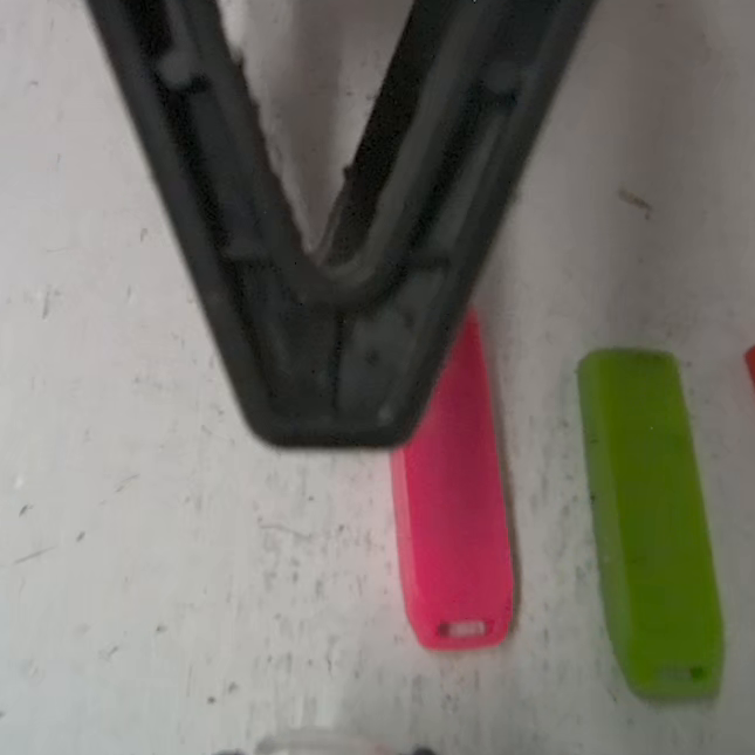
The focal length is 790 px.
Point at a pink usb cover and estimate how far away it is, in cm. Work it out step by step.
Pixel: (457, 562)
Endpoints: (394, 489), (502, 477)
Size in pixels = √((502 − 394)² + (489 − 477)²) = 109 px
True size ≈ 2.0 cm
Depth = focal length × true size / size in pixels = 790 × 2.0 / 109 = 14.5 cm
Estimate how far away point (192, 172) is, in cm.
6.4
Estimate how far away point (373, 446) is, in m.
0.071
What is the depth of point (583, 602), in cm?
14.6
